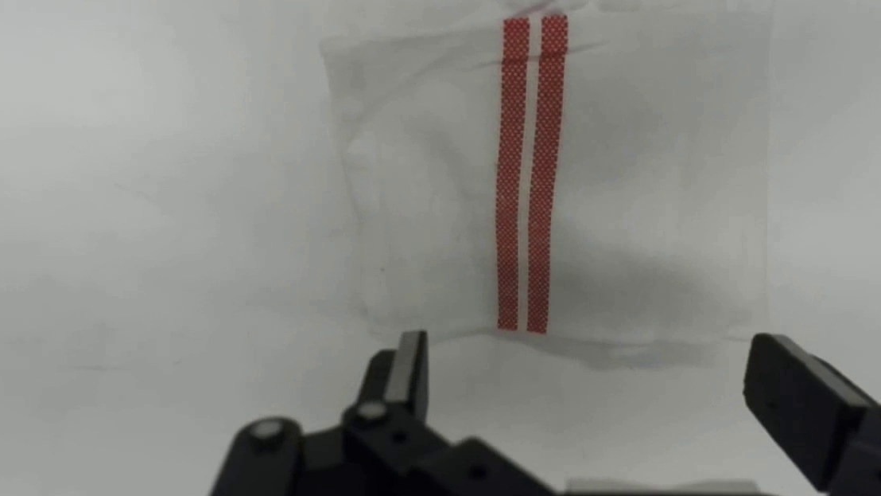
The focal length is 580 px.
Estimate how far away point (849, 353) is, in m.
0.333
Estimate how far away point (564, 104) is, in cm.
25.6
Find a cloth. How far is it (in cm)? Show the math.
Position in the image: (650, 174)
Edge pixels: (346, 185), (766, 185)
Apparent size = 766 − 346 = 420 px
True size ≈ 20.2 cm
Depth = focal length × true size ÷ apparent size = 580 × 20.2 ÷ 420 = 27.9 cm
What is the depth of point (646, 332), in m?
0.299
